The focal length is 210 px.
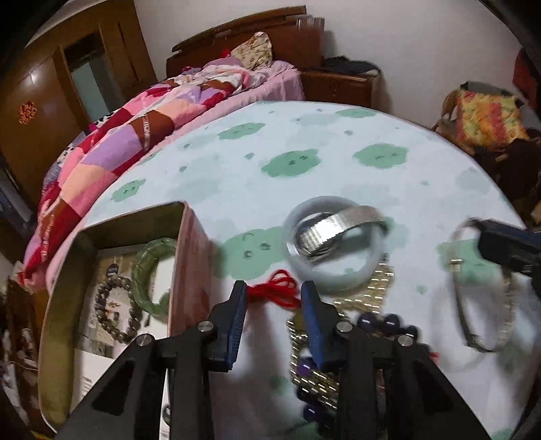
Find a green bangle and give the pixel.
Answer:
(149,271)

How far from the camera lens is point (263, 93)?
1.019 meters

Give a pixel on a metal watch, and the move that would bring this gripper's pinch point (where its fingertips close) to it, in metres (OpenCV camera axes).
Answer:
(342, 227), offset (0.047, -0.039, 0.007)

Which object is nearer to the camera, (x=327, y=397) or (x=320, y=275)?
(x=327, y=397)

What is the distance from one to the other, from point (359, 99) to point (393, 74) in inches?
19.41

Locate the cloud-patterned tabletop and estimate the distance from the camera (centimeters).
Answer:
(304, 142), 23.8 centimeters

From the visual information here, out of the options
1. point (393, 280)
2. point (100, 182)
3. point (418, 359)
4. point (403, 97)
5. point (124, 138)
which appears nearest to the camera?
point (418, 359)

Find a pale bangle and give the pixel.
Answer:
[338,267]

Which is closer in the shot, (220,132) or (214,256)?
(214,256)

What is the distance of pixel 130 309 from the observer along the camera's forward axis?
12.9 cm

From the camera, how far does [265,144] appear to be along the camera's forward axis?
0.248 m

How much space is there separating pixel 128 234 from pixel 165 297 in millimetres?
86

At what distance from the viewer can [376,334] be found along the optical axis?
0.093 meters

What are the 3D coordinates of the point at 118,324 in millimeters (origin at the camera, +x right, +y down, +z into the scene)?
(-131, 77, 128)

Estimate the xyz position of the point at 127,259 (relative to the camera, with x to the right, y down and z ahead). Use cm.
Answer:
(-14.3, 2.6, 16.8)

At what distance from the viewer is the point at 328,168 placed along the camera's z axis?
0.204 meters

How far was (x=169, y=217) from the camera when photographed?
0.153 metres

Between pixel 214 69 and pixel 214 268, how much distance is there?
1475 mm

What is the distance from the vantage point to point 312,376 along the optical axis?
0.088 m

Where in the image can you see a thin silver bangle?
(487,294)

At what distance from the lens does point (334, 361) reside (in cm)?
6.2

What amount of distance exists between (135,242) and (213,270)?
0.093 m

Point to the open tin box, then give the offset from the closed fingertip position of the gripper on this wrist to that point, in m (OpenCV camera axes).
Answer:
(189, 257), offset (-0.051, -0.020, -0.008)
